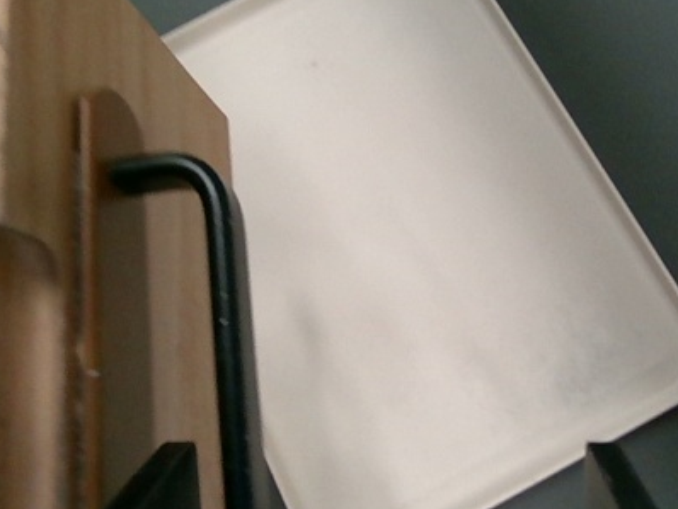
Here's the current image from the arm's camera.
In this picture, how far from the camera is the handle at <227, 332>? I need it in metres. 0.170 m
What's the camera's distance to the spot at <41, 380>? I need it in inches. 6.0 in
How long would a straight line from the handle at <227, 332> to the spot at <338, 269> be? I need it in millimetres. 269 mm
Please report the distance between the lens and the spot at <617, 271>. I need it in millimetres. 397 mm
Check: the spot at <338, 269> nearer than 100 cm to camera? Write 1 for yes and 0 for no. 1
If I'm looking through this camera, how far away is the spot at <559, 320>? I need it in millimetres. 399 mm
